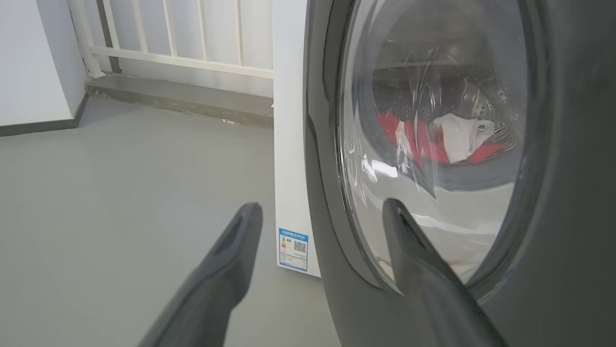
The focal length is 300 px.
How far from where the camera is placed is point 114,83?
1351mm

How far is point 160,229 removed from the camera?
772 mm

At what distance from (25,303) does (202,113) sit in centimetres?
88.5

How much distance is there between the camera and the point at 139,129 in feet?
4.065

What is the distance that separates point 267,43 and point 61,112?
0.828 meters

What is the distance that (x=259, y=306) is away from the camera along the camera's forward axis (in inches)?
24.11

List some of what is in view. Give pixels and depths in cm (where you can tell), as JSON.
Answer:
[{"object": "blue sticker", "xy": [293, 248], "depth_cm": 63.4}, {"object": "clothes", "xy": [444, 139]}]

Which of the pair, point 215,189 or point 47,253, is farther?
point 215,189

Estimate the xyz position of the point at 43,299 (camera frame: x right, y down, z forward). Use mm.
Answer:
(-497, 237, 590)

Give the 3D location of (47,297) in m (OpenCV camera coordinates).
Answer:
(-0.495, 0.235, 0.596)

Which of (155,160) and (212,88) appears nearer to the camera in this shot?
(155,160)

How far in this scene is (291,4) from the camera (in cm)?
39.6

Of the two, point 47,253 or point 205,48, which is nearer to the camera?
point 47,253

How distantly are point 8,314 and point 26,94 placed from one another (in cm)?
90.0

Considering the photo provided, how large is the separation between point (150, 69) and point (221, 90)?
1.097ft

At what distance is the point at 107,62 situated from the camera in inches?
52.90

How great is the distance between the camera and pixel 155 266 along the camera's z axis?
0.677 meters

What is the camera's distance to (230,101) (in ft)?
4.211
